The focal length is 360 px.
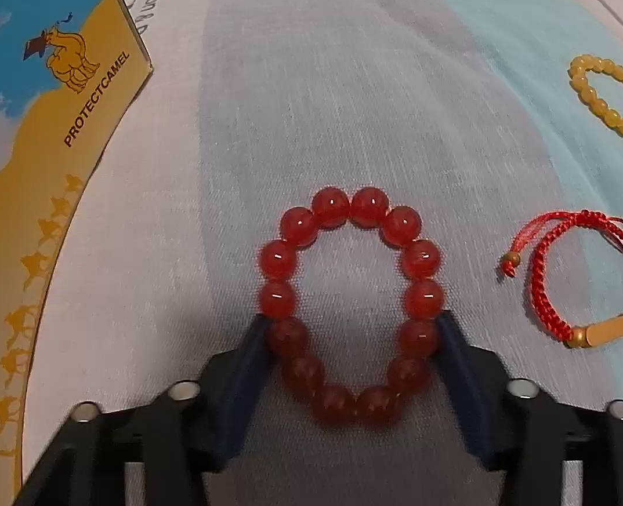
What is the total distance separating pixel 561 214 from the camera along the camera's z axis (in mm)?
115

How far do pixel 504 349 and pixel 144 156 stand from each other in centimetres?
16.0

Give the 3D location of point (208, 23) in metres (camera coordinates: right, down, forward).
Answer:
(-0.065, -0.133, 0.173)

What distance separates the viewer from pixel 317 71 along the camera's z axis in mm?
150

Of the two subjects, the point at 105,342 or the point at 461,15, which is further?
the point at 461,15

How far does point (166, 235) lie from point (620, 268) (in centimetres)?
18.4

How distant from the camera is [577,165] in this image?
125mm

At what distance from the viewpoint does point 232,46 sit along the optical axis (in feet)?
0.531

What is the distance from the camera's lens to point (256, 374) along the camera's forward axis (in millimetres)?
94

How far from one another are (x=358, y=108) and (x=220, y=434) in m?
0.129

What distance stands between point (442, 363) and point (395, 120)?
0.096m

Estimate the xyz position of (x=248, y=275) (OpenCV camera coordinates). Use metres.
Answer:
(-0.021, 0.008, 0.119)

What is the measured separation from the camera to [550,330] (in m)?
0.103

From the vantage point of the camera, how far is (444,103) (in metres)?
0.139

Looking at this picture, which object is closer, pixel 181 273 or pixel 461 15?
pixel 181 273

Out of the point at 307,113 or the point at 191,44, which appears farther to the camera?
the point at 191,44

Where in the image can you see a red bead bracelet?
[350,304]

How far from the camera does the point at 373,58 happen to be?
15.1 centimetres
